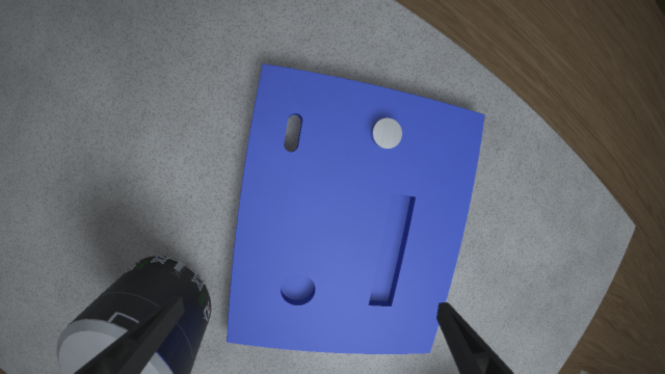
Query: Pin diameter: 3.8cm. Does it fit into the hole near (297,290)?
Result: no
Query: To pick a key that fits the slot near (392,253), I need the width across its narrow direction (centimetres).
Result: about 1.9cm
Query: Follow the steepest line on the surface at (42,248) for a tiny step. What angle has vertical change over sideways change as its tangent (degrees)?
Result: about 0 degrees
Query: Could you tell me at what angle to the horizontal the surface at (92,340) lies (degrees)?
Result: about 0 degrees
